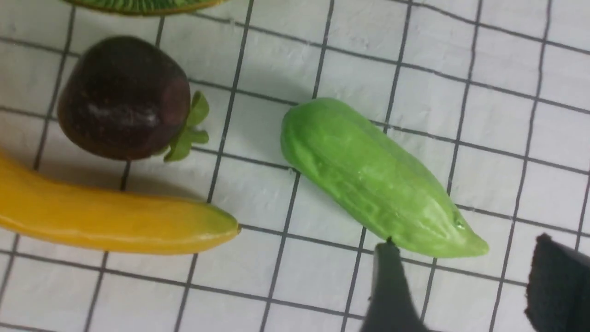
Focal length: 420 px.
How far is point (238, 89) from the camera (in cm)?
25.2
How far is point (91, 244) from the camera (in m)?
0.210
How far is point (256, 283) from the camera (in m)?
0.248
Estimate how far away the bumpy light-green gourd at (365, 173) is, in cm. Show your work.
Physical size ≈ 12.7 cm
Edges: (288, 111), (471, 257)
Apparent size = √((471 - 288)² + (257 - 111)²) = 234 px
Distance = focal length × physical size / apparent size = 420 × 12.7 / 234 = 22.8 cm
